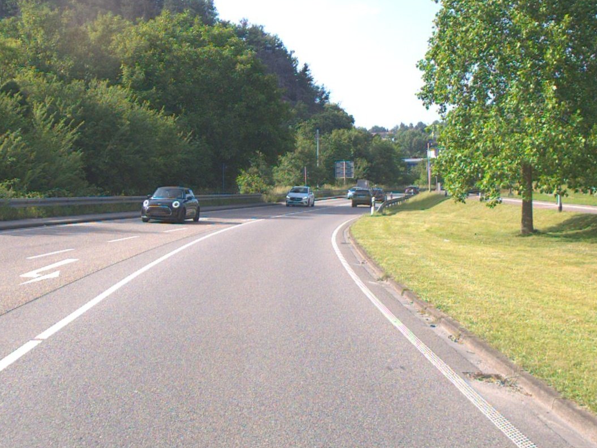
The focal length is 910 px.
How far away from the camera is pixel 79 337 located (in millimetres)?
9049

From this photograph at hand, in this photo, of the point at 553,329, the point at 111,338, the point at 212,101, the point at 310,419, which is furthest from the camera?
the point at 212,101

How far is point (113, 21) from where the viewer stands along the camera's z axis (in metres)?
66.3

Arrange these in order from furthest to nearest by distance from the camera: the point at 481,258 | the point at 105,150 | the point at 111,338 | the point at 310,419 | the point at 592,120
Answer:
the point at 105,150
the point at 592,120
the point at 481,258
the point at 111,338
the point at 310,419

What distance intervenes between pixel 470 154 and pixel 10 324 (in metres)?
22.4

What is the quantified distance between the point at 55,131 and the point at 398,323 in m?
34.7

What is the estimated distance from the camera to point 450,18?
31.0m

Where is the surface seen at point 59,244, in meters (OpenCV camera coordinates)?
(-5.97, 0.49, 22.53)

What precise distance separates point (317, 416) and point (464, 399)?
1.26 meters

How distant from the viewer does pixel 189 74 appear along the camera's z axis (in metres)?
64.0

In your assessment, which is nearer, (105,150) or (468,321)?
(468,321)

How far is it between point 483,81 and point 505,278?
1635 centimetres

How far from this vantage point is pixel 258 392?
6.83 meters

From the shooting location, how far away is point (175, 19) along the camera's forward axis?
70.0 meters

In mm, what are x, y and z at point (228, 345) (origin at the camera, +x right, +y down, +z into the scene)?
(-683, 1119, 8882)

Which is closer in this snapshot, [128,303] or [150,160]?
[128,303]

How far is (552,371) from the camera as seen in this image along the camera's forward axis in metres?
7.31

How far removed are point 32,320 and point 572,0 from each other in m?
23.6

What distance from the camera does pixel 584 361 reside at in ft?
25.8

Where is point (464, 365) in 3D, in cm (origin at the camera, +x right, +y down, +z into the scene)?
(146, 118, 822)

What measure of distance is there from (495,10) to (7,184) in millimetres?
17189

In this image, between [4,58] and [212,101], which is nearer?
[4,58]

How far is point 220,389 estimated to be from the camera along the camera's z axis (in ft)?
22.7
